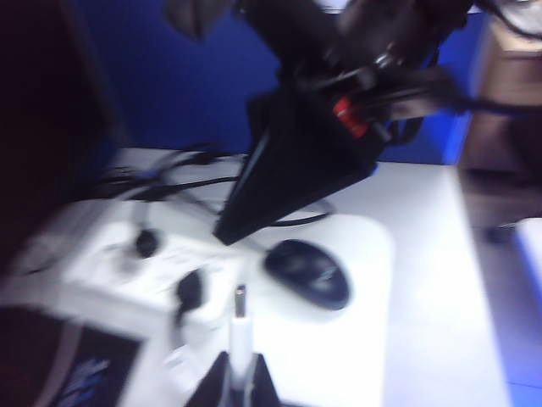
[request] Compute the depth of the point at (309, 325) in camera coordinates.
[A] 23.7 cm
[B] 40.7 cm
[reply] [B]
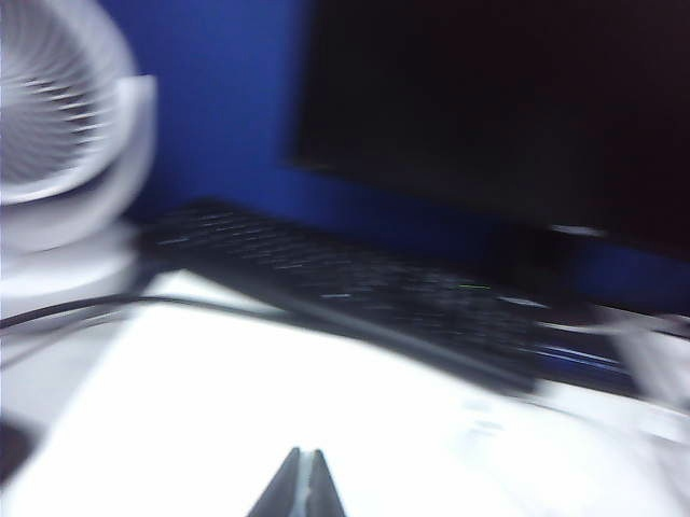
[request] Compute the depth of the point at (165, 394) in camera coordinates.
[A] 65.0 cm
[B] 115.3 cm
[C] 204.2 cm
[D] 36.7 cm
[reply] [D]
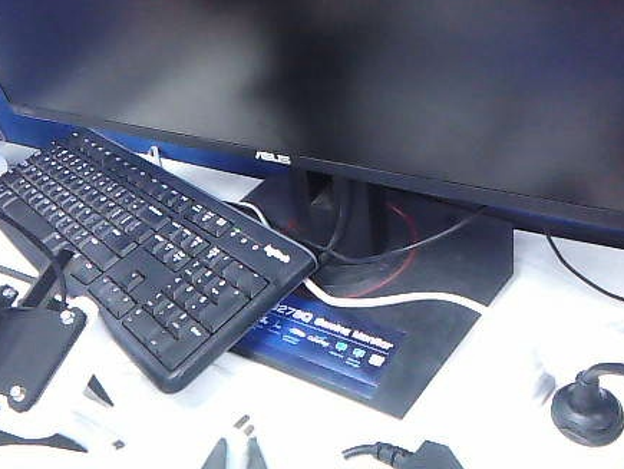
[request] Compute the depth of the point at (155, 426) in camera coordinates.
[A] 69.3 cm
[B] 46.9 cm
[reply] [B]
